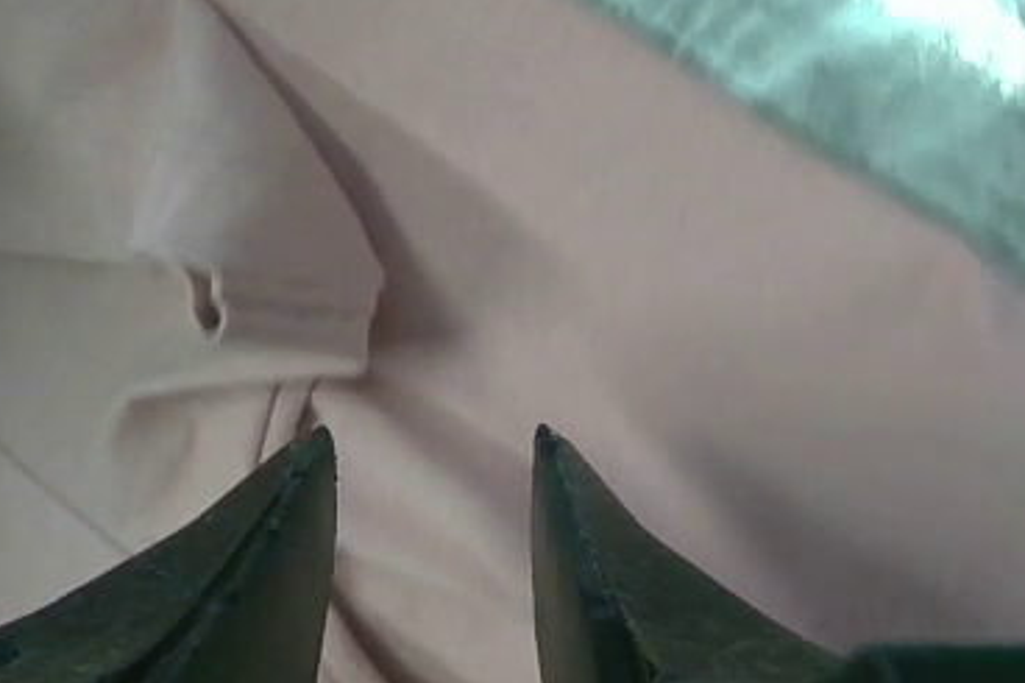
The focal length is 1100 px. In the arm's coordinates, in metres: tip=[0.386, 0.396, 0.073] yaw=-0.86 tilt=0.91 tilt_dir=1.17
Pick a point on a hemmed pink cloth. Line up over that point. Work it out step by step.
Hemmed pink cloth: pixel (207, 71)
Where the gripper would land: (580, 408)
Error right in the image ≈ -0.069 m
Error up in the image ≈ 0.061 m
Image right, in the arm's axes = (cos(yaw), sin(yaw)) = (cos(-0.86), sin(-0.86)) = (0.652, -0.758)
Image up, in the arm's axes = (-sin(yaw), cos(yaw)) = (0.758, 0.652)
Move = error right × image right + error up × image up = -0.069 × (0.652, -0.758) + 0.061 × (0.758, 0.652) = (0.001, 0.092) m
Target = tip + move = (0.386, 0.396) + (0.001, 0.092) = (0.387, 0.488) m
Length of the move = √(0.001² + 0.092²) = 0.092 m
Already lined up (within 0.02 m)? 0.092 ≥ 0.02, so no
